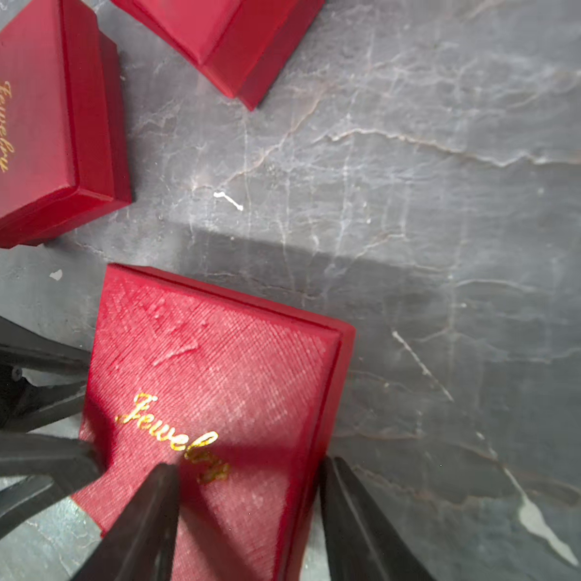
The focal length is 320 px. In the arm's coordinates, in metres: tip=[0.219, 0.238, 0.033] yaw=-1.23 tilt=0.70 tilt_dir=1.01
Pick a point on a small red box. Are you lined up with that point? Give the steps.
Small red box: pixel (40, 98)
Spot straight below the gripper: (250, 474)
Offset right in the image ≈ -0.093 m
Offset up in the image ≈ 0.125 m
Image right, in the arm's axes = (cos(yaw), sin(yaw)) = (cos(-1.23), sin(-1.23)) = (0.334, -0.942)
Image up, in the arm's axes = (-sin(yaw), cos(yaw)) = (0.942, 0.334)
Move = offset right × image right + offset up × image up = -0.093 × (0.334, -0.942) + 0.125 × (0.942, 0.334) = (0.087, 0.129) m
Goal = tip + move = (0.219, 0.238) + (0.087, 0.129) = (0.306, 0.367) m
Distance to move = √(0.087² + 0.129²) = 0.156 m
Lined up (within 0.02 m)? 0.156 ≥ 0.02, so no
